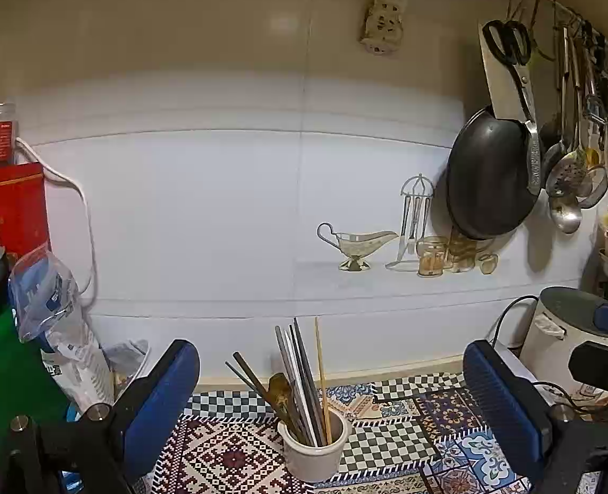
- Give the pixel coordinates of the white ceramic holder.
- (313, 453)
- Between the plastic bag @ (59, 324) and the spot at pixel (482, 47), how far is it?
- 0.717 m.
